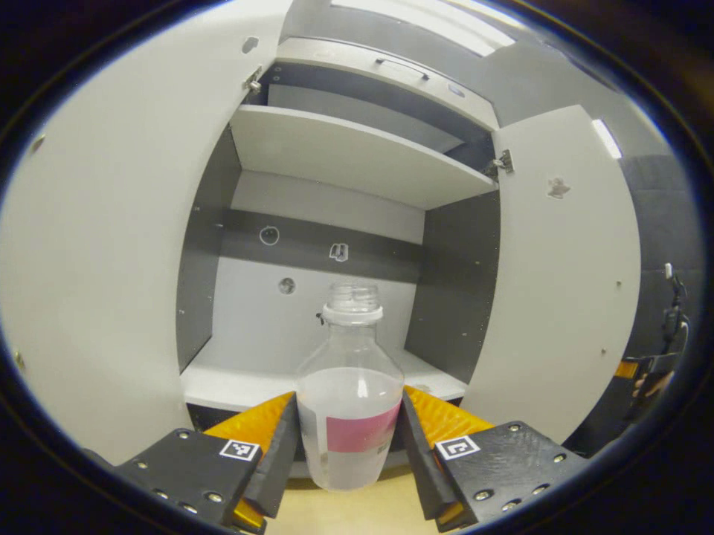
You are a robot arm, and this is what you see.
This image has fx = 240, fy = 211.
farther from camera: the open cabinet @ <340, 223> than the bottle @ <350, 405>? yes
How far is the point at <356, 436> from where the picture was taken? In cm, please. 9.3 cm
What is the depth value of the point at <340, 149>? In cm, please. 37.9 cm
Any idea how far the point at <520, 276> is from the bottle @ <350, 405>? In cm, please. 37.7 cm
